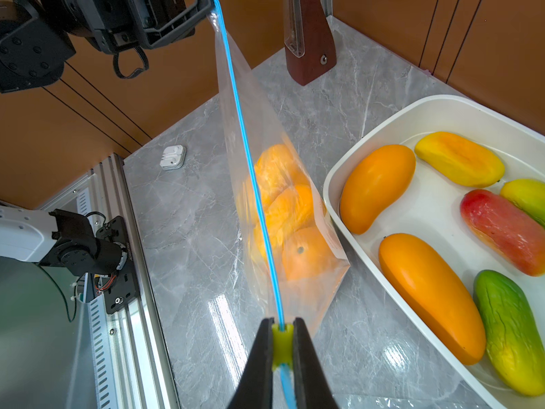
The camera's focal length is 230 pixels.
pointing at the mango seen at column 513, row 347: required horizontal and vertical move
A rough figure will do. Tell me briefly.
Move 258 millimeters right and 165 millimeters down.
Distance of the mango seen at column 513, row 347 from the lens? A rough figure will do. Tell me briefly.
Maybe 257 millimeters.
